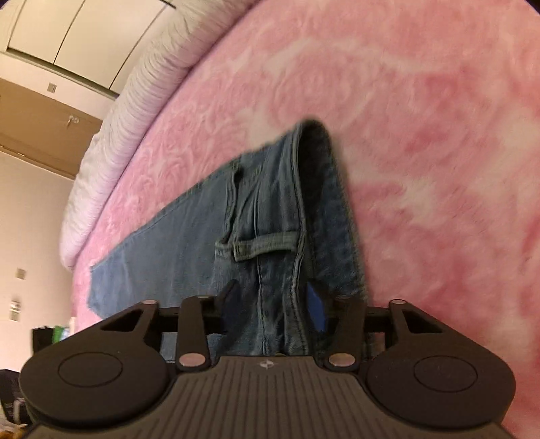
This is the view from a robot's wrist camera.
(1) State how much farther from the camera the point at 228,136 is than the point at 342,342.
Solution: Looks like 231 mm.
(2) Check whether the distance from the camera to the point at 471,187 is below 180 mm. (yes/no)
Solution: Yes
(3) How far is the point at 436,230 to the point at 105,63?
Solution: Estimated: 2282 mm.
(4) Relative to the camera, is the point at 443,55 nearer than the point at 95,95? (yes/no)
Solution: Yes
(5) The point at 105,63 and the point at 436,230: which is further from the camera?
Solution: the point at 105,63
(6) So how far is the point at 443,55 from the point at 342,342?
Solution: About 197 mm, straight-line.
